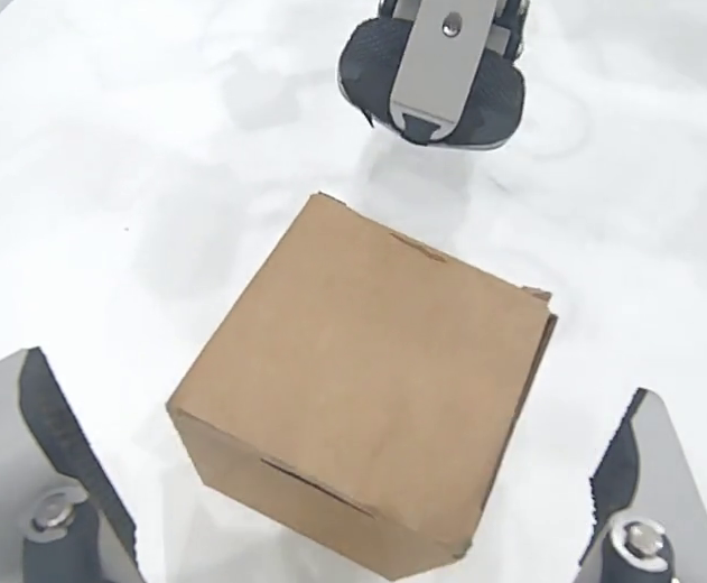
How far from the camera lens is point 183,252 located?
0.813ft

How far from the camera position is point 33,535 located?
0.069 meters

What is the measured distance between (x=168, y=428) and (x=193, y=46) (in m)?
0.227

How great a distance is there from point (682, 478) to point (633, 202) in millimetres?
258

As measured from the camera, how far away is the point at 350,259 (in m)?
0.156

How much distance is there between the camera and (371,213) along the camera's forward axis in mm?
277

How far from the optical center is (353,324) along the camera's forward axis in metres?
0.144

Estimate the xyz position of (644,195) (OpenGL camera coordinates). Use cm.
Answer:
(16.9, 5.6, -31.7)

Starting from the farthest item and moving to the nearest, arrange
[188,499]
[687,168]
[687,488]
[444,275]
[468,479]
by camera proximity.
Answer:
[687,168] > [188,499] > [444,275] > [468,479] > [687,488]

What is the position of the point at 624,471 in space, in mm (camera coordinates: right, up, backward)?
(51, -33, -96)

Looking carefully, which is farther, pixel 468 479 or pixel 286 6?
pixel 286 6

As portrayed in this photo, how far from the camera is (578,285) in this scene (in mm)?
273

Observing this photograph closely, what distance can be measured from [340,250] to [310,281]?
1.4cm

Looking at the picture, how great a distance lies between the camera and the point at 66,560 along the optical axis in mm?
67

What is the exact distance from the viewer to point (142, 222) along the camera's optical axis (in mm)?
254

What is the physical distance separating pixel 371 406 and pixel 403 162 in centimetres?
19.6

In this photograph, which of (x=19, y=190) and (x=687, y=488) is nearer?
(x=687, y=488)

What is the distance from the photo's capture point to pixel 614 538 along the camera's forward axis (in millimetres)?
77

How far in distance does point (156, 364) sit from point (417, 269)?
12.1 centimetres

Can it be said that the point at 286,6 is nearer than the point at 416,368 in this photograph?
No

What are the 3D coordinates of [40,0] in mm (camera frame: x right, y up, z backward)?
(-181, 169, -326)

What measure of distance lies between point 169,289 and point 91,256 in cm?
3.9

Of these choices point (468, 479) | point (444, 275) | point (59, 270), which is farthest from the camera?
point (59, 270)
